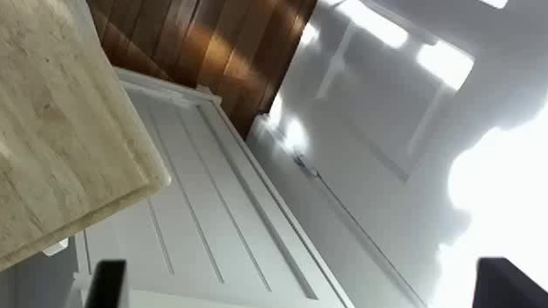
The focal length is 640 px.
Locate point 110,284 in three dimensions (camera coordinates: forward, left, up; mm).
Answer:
(135, 36, -29)

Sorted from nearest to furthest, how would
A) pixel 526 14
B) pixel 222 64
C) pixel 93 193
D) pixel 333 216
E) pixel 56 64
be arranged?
pixel 56 64
pixel 93 193
pixel 526 14
pixel 333 216
pixel 222 64

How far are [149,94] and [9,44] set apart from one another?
35.74 inches

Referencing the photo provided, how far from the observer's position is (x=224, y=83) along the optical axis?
1546 millimetres

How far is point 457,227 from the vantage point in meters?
0.947

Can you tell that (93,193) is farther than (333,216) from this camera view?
No

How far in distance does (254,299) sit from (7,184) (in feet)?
1.232

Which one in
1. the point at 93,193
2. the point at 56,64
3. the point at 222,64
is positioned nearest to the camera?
the point at 56,64

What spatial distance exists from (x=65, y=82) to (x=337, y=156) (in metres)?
0.865

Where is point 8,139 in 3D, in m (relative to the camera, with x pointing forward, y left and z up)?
(0.458, 0.199, 0.012)

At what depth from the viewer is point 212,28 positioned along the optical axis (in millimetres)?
1472

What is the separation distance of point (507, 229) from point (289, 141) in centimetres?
66.3

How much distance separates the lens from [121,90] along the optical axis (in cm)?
47.8

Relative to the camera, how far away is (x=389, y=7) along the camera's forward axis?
49.24 inches

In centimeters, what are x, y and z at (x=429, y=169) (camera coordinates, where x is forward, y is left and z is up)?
(103.2, -23.4, -2.6)

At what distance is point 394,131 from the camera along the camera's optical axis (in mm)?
1139

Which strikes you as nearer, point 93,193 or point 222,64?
point 93,193

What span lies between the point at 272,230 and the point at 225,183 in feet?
0.451

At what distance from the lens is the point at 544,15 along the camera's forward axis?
915mm

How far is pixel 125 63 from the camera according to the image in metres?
1.446

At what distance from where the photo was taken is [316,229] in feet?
4.152

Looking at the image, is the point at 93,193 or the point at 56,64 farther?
the point at 93,193
